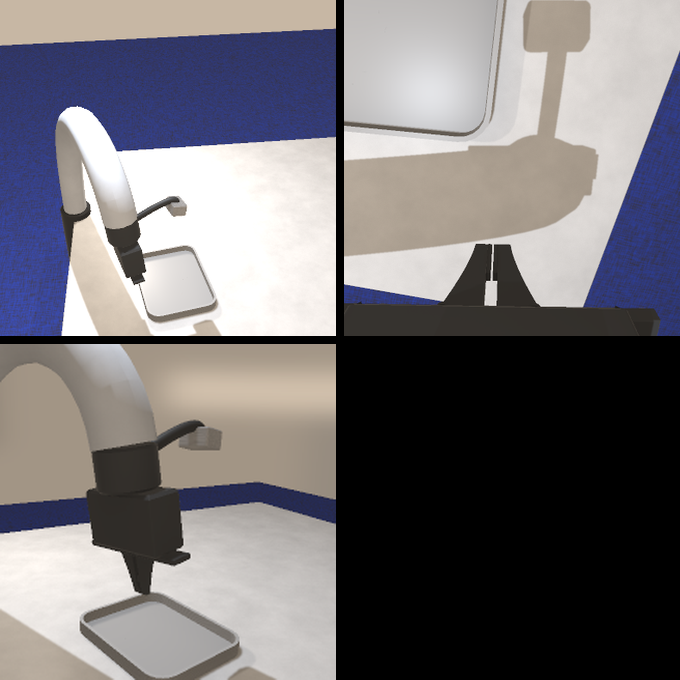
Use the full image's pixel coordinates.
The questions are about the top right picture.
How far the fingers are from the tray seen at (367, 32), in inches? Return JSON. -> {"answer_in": 8.9}
